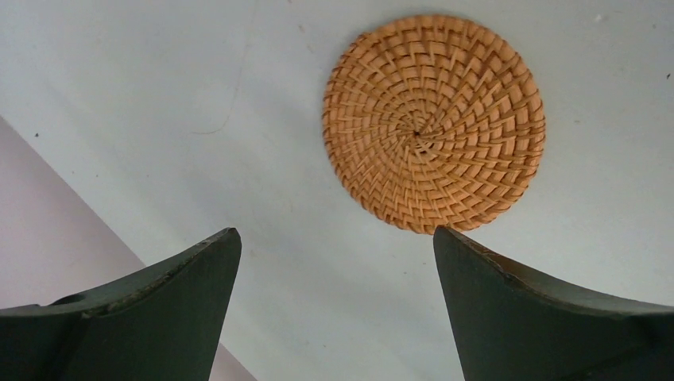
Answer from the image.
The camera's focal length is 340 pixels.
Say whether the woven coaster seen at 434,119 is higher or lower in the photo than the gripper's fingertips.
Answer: higher
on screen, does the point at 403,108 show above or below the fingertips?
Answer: above
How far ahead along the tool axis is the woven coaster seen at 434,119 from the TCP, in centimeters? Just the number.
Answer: 4.6
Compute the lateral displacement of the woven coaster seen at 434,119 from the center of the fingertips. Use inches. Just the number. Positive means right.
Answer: +1.8
